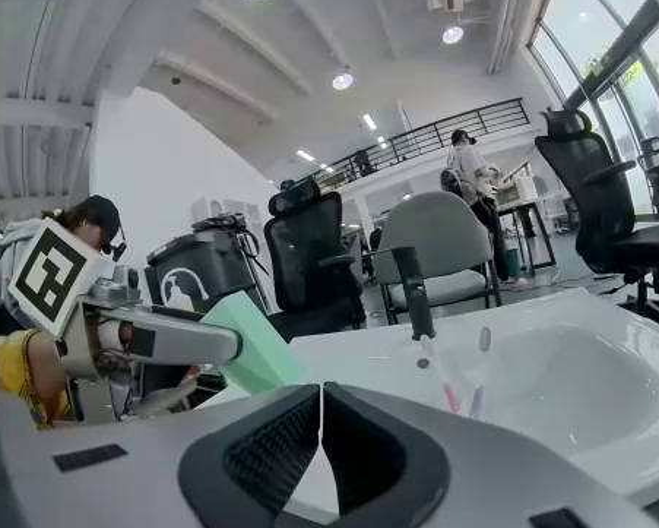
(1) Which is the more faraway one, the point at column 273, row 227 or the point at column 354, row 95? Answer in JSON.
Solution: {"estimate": "point at column 354, row 95"}
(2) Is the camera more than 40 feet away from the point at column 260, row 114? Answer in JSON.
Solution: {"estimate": false}
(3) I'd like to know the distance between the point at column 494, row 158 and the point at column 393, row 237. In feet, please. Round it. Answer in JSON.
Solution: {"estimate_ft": 18}
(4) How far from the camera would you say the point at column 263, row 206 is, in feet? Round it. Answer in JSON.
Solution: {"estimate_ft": 12}
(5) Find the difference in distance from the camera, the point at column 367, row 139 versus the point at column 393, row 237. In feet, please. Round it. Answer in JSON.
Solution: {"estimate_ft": 16}
